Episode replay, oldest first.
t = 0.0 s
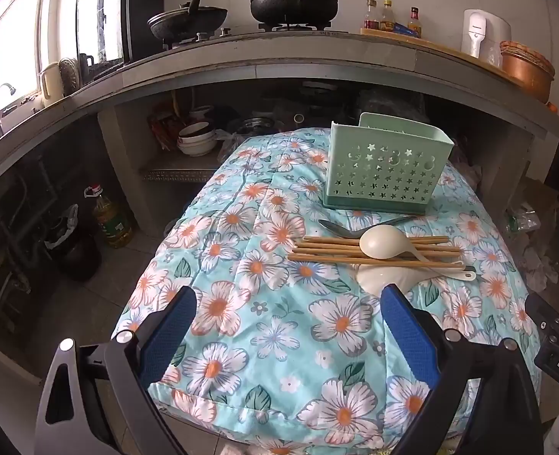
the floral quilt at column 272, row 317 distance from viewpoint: 22.1 centimetres
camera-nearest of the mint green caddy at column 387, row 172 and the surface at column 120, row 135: the mint green caddy at column 387, row 172
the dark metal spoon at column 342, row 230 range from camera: 32.4 centimetres
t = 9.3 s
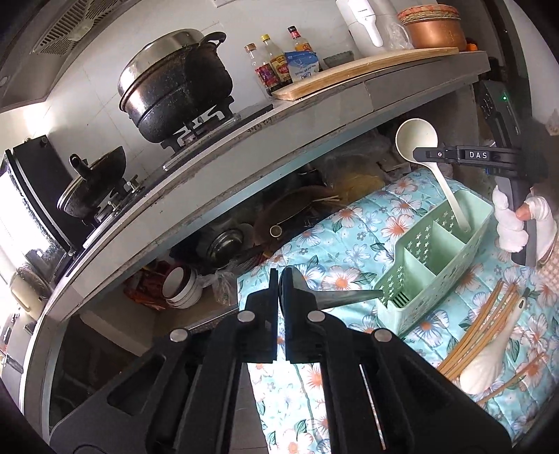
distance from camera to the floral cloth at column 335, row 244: 40.1 centimetres
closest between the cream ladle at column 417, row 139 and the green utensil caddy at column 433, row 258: the cream ladle
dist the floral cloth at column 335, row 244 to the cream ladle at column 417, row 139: 24.8 centimetres
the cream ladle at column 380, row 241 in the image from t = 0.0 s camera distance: 26.6 centimetres
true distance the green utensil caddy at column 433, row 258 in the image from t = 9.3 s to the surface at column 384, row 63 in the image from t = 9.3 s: 33.8 centimetres
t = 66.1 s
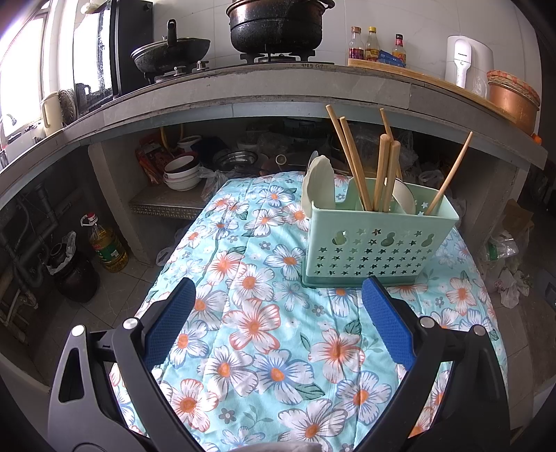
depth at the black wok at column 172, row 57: 48.6 centimetres
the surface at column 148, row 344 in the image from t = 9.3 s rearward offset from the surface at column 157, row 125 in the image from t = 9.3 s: 24.0 centimetres
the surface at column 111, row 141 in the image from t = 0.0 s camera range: 71.3 centimetres
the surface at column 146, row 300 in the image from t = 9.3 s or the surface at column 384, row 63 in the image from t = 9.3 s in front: the surface at column 384, row 63 in the image from t = 9.3 s
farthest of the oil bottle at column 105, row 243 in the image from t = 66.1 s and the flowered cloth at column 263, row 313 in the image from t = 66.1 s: the oil bottle
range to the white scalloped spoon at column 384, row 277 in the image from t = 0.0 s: 25.3 centimetres
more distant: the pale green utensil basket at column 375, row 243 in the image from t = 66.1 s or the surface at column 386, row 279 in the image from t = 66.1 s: the surface at column 386, row 279 in the image from t = 66.1 s
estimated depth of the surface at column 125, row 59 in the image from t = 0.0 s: 65.2 centimetres
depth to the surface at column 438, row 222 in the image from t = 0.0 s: 32.8 centimetres
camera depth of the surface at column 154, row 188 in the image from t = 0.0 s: 93.9 centimetres
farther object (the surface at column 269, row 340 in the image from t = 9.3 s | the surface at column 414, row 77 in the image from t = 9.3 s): the surface at column 414, row 77 in the image from t = 9.3 s
